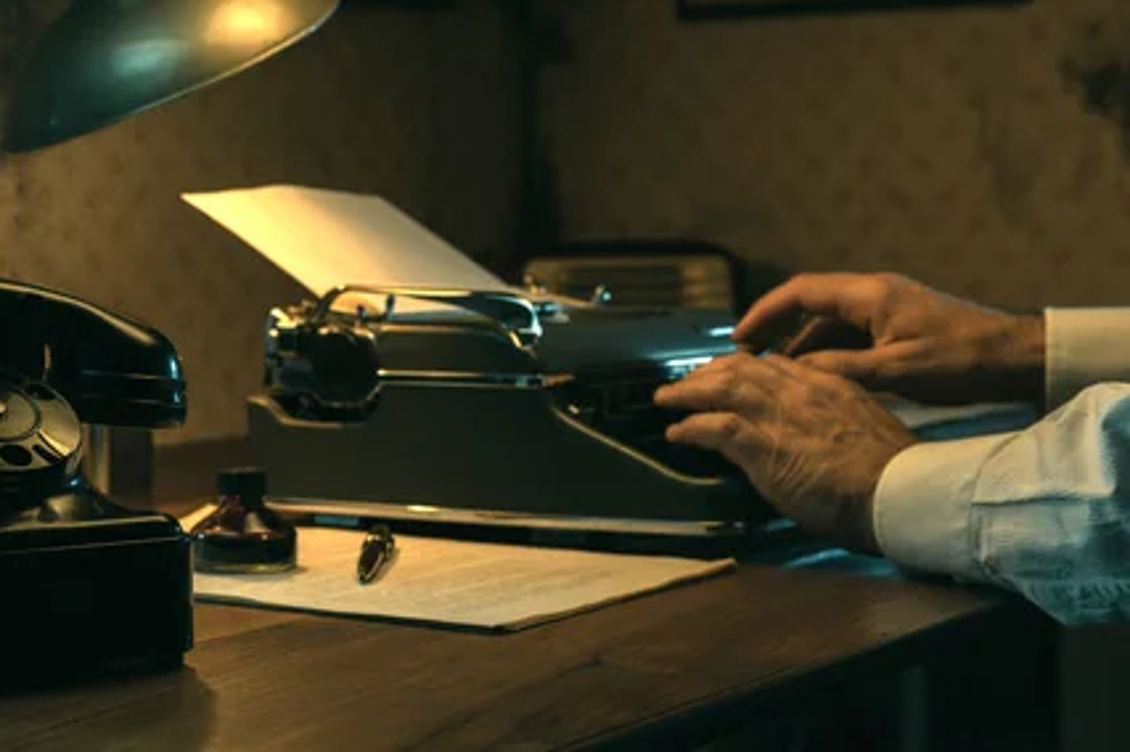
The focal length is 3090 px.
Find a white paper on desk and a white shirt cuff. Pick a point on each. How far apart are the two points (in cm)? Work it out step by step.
White paper on desk: pixel (453, 583), depth ≈ 147.8 cm
White shirt cuff: pixel (932, 507), depth ≈ 147.5 cm
Offset across the image ≈ 23.1 cm
Depth offset = 147.8 - 147.5 = 0.3 cm
Straight-line distance = √(offset across the image² + depth offset²) = √(23.1² + 0.3²) = 23.1 cm
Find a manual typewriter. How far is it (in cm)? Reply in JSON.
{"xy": [493, 414], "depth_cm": 161.8}
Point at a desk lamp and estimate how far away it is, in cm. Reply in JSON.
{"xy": [109, 41], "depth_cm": 163.8}
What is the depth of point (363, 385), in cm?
165.8
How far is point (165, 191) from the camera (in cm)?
221.9
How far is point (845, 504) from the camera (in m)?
1.53
